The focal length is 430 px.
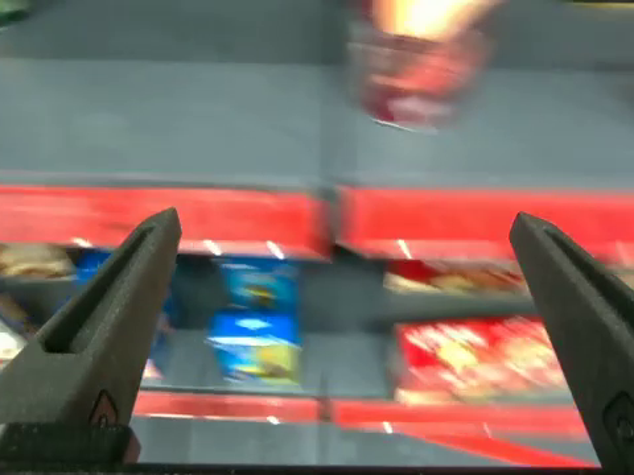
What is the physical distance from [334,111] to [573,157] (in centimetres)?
17.3

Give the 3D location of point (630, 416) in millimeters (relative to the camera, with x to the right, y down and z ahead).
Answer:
(56, 32, 76)

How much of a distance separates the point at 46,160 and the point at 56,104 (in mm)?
67

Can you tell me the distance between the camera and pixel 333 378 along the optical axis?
641 millimetres

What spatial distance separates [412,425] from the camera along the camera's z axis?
0.627 meters

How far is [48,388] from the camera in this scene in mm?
68

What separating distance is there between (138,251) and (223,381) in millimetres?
575

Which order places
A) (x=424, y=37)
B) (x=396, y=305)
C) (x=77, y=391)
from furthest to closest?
(x=396, y=305) → (x=424, y=37) → (x=77, y=391)

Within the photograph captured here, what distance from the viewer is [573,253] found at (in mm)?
103

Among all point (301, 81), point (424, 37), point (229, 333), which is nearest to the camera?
point (424, 37)

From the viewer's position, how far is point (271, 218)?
0.290 meters

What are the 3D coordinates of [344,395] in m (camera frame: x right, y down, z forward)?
(0.039, 0.230, 0.627)

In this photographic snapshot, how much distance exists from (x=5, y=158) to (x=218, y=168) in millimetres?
151

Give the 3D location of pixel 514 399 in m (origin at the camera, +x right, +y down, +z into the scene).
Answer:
(0.282, 0.232, 0.616)

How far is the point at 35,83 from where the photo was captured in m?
0.357

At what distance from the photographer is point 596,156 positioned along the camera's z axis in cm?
29.8

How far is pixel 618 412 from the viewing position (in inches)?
3.12

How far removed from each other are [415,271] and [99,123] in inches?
20.13

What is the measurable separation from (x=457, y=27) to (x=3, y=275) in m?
0.793

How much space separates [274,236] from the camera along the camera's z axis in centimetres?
29.6

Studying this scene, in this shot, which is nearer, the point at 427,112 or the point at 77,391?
the point at 77,391

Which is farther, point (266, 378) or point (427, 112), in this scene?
point (266, 378)

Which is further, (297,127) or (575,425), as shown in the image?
(575,425)
